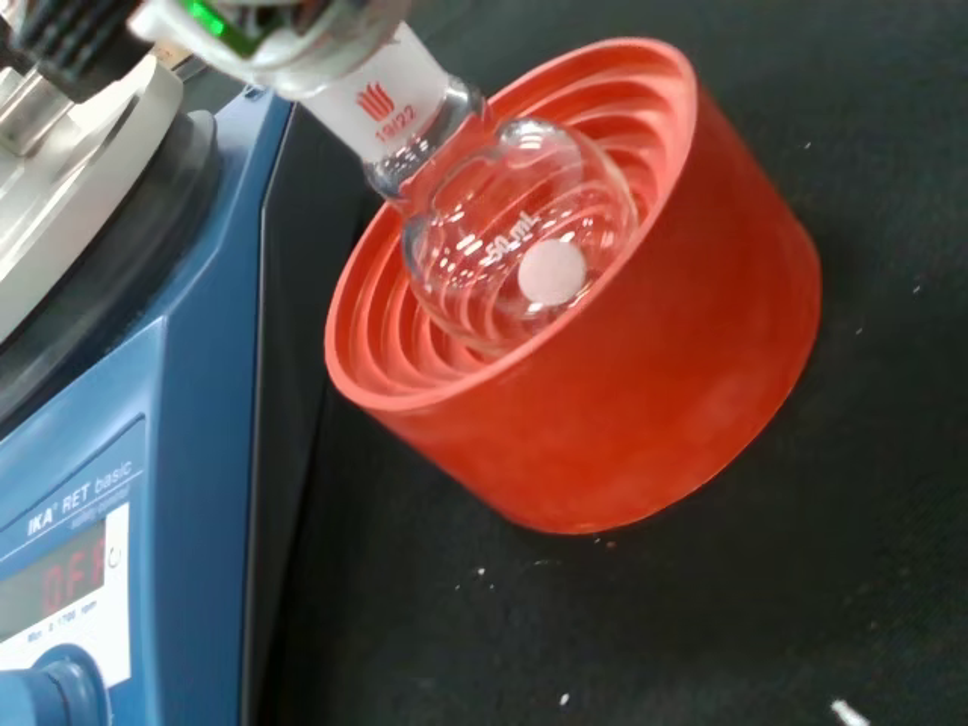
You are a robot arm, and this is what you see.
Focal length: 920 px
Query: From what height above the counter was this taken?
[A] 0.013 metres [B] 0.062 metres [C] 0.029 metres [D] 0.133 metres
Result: [D]
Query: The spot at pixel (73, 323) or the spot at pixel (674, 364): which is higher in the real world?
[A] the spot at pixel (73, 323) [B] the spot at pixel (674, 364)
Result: [A]
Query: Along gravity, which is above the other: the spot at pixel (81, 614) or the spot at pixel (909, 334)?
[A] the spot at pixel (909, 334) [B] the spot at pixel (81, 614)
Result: [B]
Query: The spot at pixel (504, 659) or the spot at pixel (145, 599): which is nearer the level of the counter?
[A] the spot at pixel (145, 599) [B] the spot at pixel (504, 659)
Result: [B]
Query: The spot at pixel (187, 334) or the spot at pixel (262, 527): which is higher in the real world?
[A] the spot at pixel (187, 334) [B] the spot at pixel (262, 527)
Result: [A]
